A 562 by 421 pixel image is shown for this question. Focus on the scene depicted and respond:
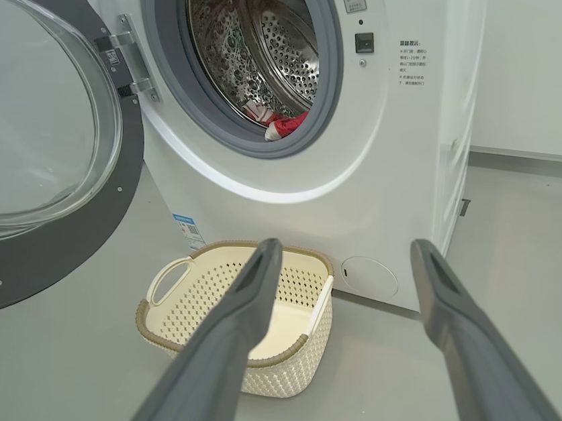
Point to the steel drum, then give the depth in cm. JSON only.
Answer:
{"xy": [266, 44], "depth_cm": 78.6}

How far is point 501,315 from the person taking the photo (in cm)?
55.4

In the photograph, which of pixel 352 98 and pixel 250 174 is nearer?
pixel 352 98

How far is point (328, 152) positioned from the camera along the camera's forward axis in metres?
0.506

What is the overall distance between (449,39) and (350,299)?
486 millimetres

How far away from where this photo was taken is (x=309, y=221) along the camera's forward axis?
1.902 feet

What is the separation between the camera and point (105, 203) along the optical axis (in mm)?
582

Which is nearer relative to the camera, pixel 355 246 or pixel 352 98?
pixel 352 98

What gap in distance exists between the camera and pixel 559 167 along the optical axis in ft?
3.017

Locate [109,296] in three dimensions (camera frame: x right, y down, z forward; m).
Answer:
(-0.399, 0.203, 0.823)

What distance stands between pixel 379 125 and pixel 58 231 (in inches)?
19.27

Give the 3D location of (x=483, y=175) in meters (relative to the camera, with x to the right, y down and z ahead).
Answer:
(0.625, -0.116, 0.963)

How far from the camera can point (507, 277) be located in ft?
2.051

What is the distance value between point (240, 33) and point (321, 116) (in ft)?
1.259

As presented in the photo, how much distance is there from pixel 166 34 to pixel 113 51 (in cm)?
8.3

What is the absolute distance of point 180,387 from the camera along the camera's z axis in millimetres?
66

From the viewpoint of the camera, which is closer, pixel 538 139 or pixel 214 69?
pixel 214 69

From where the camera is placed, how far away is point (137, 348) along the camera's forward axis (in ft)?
2.216
